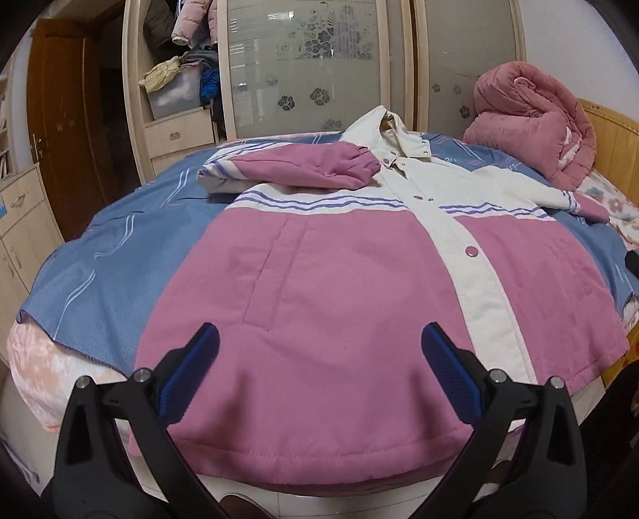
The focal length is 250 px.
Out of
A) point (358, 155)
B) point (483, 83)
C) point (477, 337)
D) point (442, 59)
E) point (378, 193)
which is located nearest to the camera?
point (477, 337)

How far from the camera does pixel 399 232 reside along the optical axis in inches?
9.38

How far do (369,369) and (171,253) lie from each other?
22.6 centimetres

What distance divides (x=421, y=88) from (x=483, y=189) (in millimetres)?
982

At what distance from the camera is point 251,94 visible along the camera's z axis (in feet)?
3.153

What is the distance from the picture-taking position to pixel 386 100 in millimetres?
1019

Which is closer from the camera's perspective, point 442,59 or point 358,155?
point 358,155

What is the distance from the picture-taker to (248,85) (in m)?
0.931

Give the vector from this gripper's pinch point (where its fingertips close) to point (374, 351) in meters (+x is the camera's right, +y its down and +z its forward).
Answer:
(0.034, 0.026, 0.010)

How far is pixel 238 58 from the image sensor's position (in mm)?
838

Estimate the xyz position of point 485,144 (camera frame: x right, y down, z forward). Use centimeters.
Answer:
(72.5, -48.1, 82.1)

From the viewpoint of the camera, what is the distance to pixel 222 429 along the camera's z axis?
9.9cm

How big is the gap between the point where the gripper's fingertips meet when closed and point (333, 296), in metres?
0.044

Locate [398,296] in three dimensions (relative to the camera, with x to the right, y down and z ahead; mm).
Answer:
(57, 32, 172)

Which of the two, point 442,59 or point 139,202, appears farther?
point 442,59

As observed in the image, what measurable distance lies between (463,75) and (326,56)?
77.7 centimetres

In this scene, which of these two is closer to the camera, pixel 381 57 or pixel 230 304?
pixel 230 304

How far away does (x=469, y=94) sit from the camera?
0.985m

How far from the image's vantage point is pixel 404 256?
0.682 feet

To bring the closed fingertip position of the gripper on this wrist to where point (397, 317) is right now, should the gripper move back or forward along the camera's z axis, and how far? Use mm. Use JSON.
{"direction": "forward", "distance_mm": 28}

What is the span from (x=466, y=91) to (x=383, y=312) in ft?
4.856

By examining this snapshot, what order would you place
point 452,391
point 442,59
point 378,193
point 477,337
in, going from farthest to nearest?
1. point 442,59
2. point 378,193
3. point 477,337
4. point 452,391

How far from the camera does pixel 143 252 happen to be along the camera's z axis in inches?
9.52

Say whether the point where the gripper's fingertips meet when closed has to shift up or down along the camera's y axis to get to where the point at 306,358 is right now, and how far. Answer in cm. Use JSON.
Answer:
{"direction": "down", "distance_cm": 2.9}

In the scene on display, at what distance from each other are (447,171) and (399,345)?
447 mm

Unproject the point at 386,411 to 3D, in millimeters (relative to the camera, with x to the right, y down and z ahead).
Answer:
(37, 88, 113)

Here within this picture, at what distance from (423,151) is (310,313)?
1.704 feet
